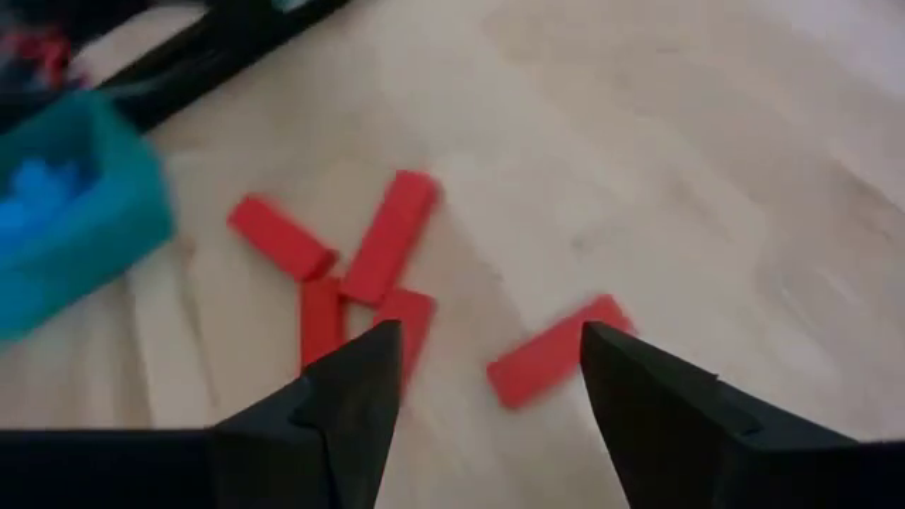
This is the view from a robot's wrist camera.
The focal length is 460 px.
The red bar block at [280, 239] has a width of 2.9 cm.
